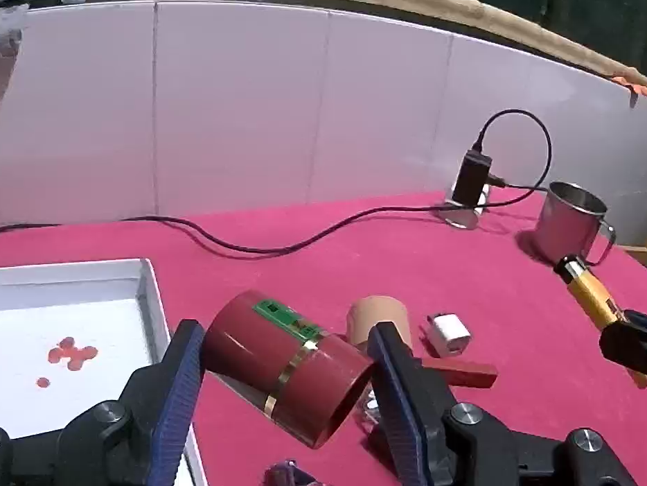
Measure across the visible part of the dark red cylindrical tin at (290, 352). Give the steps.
Real size ≈ 2.7 cm
Edges: (253, 405), (313, 321)
Size in the image = √((313 − 253)² + (405 − 321)²) = 103 px
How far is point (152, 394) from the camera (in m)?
0.085
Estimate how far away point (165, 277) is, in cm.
40.3
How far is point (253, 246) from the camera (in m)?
0.468
